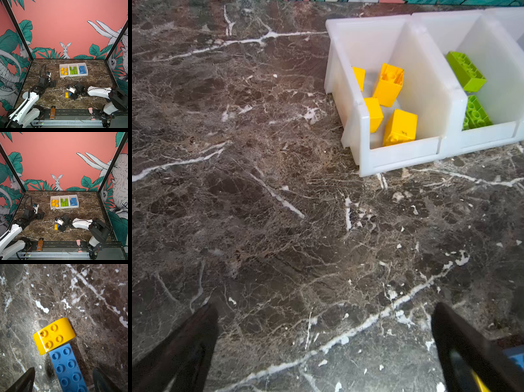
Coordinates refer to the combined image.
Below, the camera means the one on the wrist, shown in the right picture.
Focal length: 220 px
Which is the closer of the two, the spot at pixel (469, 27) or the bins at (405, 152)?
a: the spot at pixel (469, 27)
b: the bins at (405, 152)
b
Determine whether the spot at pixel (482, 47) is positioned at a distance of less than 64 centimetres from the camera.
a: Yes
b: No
a
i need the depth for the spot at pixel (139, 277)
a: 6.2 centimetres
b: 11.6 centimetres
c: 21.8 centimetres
c
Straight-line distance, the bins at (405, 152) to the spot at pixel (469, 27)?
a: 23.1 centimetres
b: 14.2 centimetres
a
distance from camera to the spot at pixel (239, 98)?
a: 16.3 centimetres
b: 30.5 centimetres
b
